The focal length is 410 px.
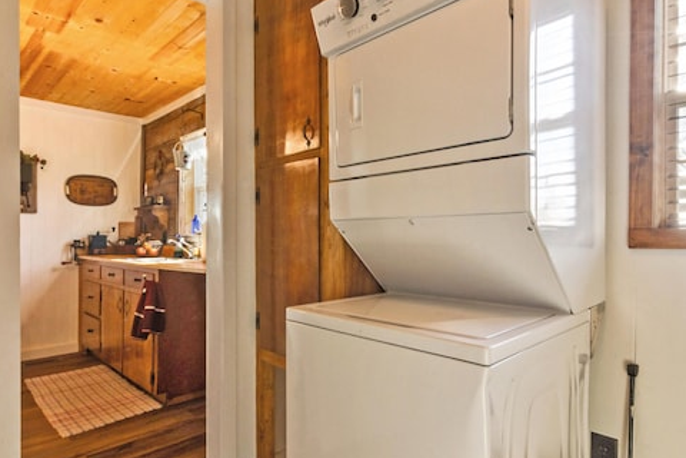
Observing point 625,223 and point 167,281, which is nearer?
point 625,223

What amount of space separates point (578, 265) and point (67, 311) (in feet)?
15.0

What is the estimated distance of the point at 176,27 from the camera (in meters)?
2.67

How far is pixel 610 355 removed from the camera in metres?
1.32

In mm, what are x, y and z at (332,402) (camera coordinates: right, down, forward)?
(-30, 468, 1077)

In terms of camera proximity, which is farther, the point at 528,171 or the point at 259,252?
the point at 259,252

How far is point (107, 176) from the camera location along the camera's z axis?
14.5 feet

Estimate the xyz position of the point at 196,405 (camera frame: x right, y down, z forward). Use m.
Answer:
(-1.05, 1.26, 2.82)

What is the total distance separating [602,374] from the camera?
133 cm

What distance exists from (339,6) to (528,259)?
952 millimetres

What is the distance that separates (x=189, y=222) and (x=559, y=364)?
3.70 meters

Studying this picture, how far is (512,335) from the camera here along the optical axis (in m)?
0.88

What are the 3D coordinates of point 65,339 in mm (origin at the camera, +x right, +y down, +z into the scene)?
(-2822, 1128, 3992)

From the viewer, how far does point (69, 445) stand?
221cm

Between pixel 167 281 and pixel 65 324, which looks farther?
pixel 65 324

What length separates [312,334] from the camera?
1147 mm

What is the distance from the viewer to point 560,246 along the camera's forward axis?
3.43 feet

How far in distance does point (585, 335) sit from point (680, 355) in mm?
274

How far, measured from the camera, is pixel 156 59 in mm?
3138

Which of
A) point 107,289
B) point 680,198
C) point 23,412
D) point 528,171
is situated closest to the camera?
point 528,171

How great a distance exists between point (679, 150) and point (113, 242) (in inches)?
187

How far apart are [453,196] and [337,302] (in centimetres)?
52

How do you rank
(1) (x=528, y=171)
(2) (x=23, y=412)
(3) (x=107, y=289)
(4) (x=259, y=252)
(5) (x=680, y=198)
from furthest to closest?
(3) (x=107, y=289)
(2) (x=23, y=412)
(4) (x=259, y=252)
(5) (x=680, y=198)
(1) (x=528, y=171)
